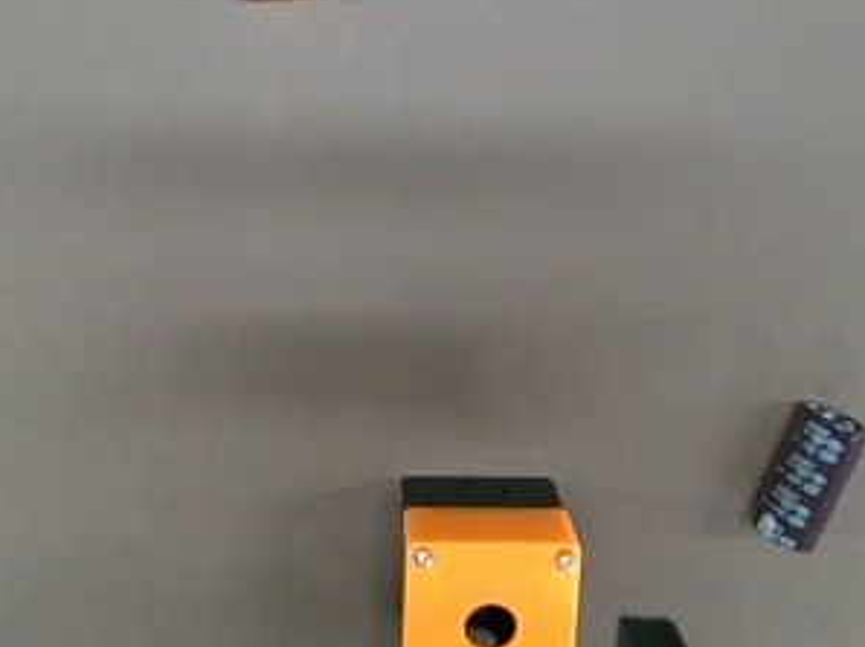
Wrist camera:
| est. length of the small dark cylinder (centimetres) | 7 |
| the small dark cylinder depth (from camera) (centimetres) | 49 |
